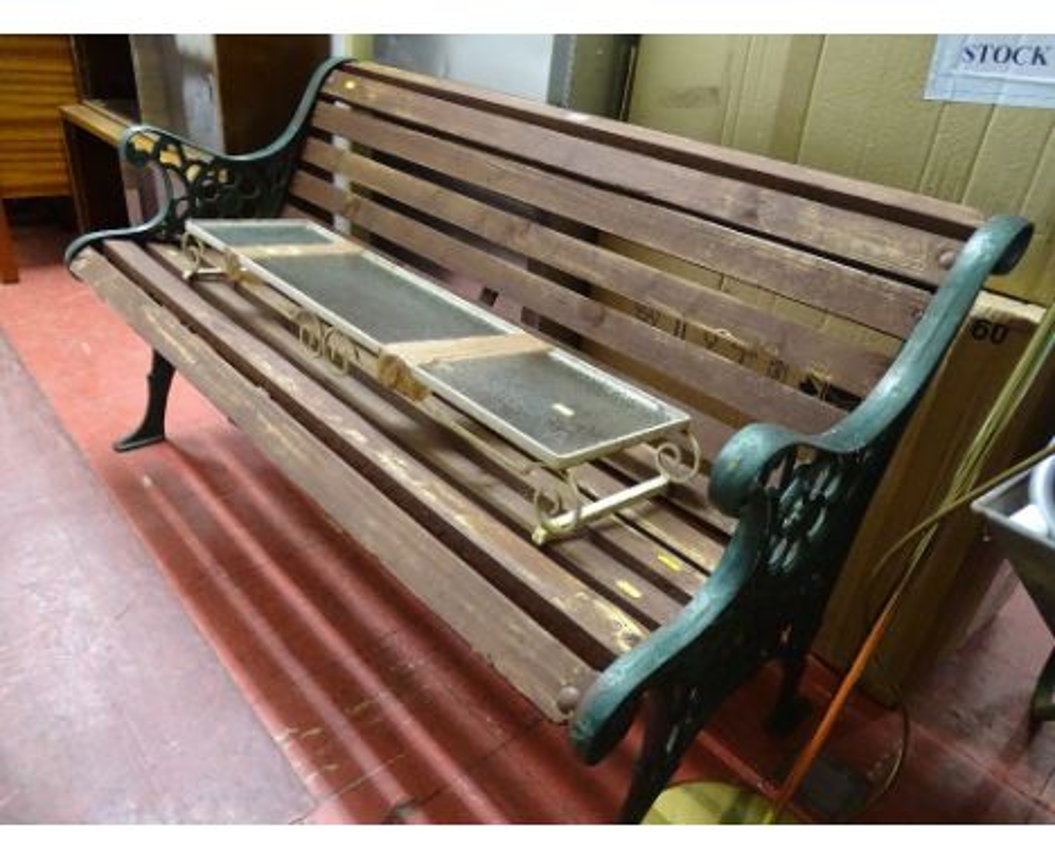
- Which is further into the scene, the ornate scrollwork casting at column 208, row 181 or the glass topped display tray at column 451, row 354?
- Farther: the ornate scrollwork casting
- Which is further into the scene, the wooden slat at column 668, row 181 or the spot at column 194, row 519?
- Farther: the spot at column 194, row 519
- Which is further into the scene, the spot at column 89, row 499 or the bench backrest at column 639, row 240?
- Farther: the spot at column 89, row 499
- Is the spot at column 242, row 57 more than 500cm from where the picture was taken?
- no
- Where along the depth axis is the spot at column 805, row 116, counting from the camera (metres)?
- Roughly 1.735m.
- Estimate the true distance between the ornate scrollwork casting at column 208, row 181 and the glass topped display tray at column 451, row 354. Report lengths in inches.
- ~35.5in
